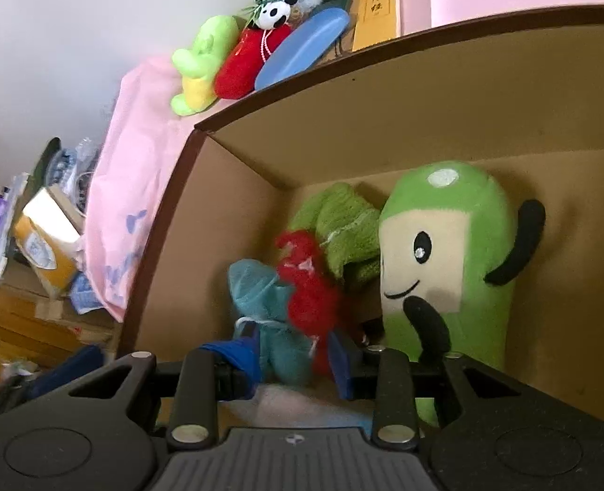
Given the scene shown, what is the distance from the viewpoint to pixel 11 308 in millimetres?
1627

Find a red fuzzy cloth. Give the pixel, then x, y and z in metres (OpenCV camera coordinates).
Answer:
(311, 293), at (0.006, 0.028, 0.205)

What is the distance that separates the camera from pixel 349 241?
0.711ft

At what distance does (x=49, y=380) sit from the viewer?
0.474 ft

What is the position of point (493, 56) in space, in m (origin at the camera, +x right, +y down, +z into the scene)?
(0.098, -0.096, 0.139)

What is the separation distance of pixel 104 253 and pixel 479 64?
640mm

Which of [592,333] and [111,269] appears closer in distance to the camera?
[592,333]

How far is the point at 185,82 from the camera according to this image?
1.622 ft

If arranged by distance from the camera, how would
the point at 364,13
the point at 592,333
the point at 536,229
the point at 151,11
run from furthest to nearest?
the point at 151,11 → the point at 364,13 → the point at 592,333 → the point at 536,229

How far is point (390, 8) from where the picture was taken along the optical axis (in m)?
0.336

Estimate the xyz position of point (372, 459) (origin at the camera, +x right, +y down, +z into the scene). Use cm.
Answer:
(1.2, 3.5, 4.9)

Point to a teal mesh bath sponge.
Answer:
(269, 312)

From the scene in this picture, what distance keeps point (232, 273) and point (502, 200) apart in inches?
6.92

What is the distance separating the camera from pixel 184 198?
0.815ft

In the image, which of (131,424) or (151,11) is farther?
(151,11)

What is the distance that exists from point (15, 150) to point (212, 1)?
48.01 inches

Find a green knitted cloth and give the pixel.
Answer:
(340, 227)

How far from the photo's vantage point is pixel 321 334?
200mm

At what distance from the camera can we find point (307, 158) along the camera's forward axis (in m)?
0.270

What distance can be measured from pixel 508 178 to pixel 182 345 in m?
0.257
